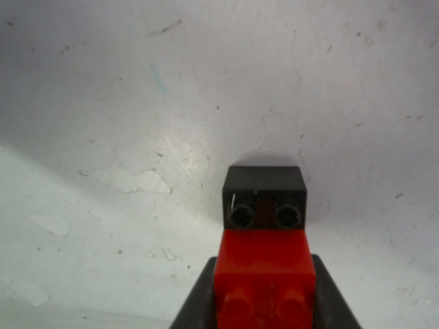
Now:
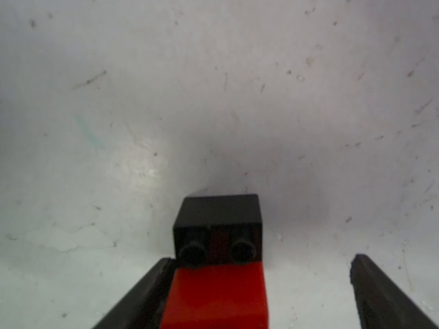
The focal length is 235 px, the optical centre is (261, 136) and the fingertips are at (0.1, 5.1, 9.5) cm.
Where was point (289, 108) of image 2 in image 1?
[355, 71]
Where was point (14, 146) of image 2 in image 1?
[91, 84]
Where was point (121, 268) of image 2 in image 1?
[174, 214]
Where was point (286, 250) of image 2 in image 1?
[331, 219]
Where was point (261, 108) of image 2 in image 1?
[325, 69]
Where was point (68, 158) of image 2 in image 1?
[137, 101]
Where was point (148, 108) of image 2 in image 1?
[216, 57]
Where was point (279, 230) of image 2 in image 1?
[326, 197]
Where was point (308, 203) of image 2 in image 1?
[360, 173]
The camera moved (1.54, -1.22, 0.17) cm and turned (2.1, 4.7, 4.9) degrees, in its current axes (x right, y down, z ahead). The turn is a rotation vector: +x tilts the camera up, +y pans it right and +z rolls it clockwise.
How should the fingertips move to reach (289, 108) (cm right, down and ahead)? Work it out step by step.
Same point in image 1: (355, 71)
Lens distortion: small
Without the rotation = (355, 71) rotated by (-2.1, -4.7, -4.9) degrees = (327, 75)
Disparity in x = 327 − 289 = 38 px
Pixels from centre = 327 − 261 = 66 px
Depth = (focal length × move right − pixels from centre × move ahead) / disparity = (235 × 1.54 − 66 × 0.17) / 38 = (361.9 − 11.22) / 38 = 350.68 / 38 = 9.2 cm
Right of the camera = (x − centre x) × depth / focal length = (289 − 261) × 9.2 / 235 = 1.1 cm
Down from the camera = (y − centre y) × depth / focal length = (108 − 136) × 9.2 / 235 = -1.1 cm
From the fingertips = (right, down, depth) − fingertips = (1.1, -1.1, 9.2) − (0.1, 5.1, 9.5) = (1.0, -6.2, -0.3) cm
If I closed now, would that point be between the fingertips? no
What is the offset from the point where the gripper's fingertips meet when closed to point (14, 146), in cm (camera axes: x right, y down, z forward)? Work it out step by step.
Same point in image 1: (91, 84)
Lens distortion: small
Without the rotation = (91, 84) rotated by (-2.1, -4.7, -4.9) degrees = (57, 106)
Disparity in x = 57 − 14 = 43 px
Pixels from centre = 57 − 261 = -204 px
Depth = (focal length × move right − pixels from centre × move ahead) / disparity = (235 × 1.54 − (-204) × 0.17) / 43 = (361.9 − (-34.68)) / 43 = 396.58 / 43 = 9.2 cm
Right of the camera = (x − centre x) × depth / focal length = (14 − 261) × 9.2 / 235 = -9.7 cm
Down from the camera = (y − centre y) × depth / focal length = (146 − 136) × 9.2 / 235 = 0.4 cm
From the fingertips = (right, down, depth) − fingertips = (-9.7, 0.4, 9.2) − (0.1, 5.1, 9.5) = (-9.8, -4.7, -0.3) cm
If I closed now, would that point be between the fingertips? no
